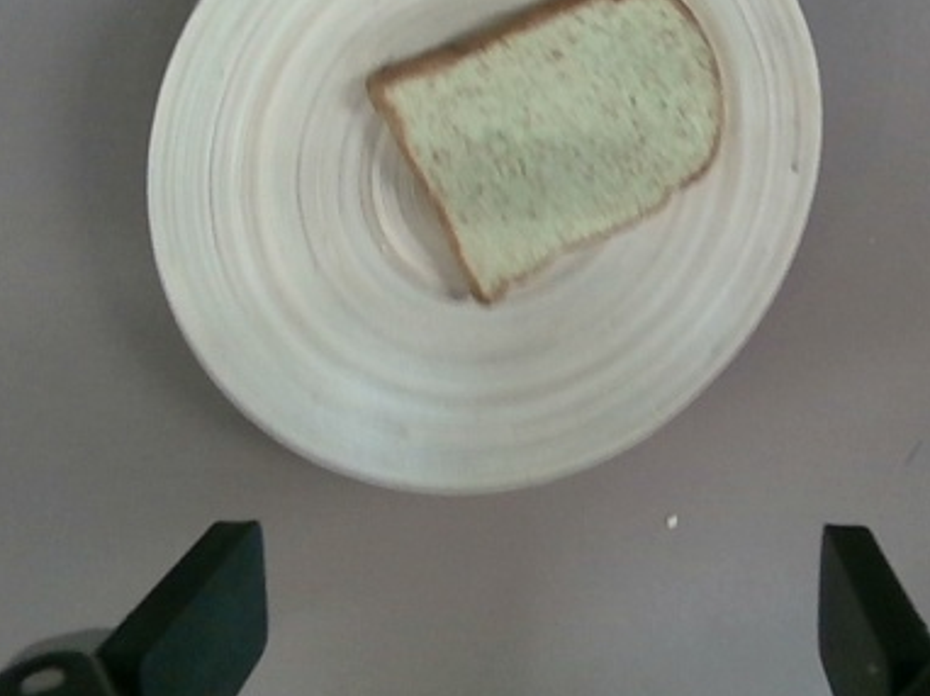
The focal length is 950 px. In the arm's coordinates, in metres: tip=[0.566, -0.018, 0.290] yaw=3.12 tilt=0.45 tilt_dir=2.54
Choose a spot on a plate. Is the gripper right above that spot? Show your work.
Plate: at (303, 266)
Spot straight below the gripper: (332, 181)
Gap right in the image ≈ -0.017 m
Gap up in the image ≈ -0.036 m
Image right, in the arm's axes = (cos(yaw), sin(yaw)) = (cos(3.12), sin(3.12)) = (-1.000, 0.022)
Image up, in the arm's axes = (-sin(yaw), cos(yaw)) = (-0.022, -1.000)
Move = gap right · image right + gap up · image up = -0.017 · (-1.000, 0.022) + (-0.036) · (-0.022, -1.000) = (0.018, 0.036) m
New position = tip + move = (0.566, -0.018) + (0.018, 0.036) = (0.584, 0.018) m
Length of the move = √(0.018² + 0.036²) = 0.040 m
Lined up (within 0.02 m)? 0.040 ≥ 0.02, so no
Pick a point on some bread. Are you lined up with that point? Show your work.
Bread: at (558, 127)
Spot straight below the gripper: (332, 181)
Gap right in the image ≈ 0.098 m
Gap up in the image ≈ 0.017 m
Image right, in the arm's axes = (cos(yaw), sin(yaw)) = (cos(3.12), sin(3.12)) = (-1.000, 0.022)
Image up, in the arm's axes = (-sin(yaw), cos(yaw)) = (-0.022, -1.000)
Move = gap right · image right + gap up · image up = 0.098 · (-1.000, 0.022) + 0.017 · (-0.022, -1.000) = (-0.098, -0.015) m
New position = tip + move = (0.566, -0.018) + (-0.098, -0.015) = (0.468, -0.033) m
Length of the move = √((-0.098)² + (-0.015)²) = 0.099 m
Lined up (within 0.02 m)? 0.099 ≥ 0.02, so no
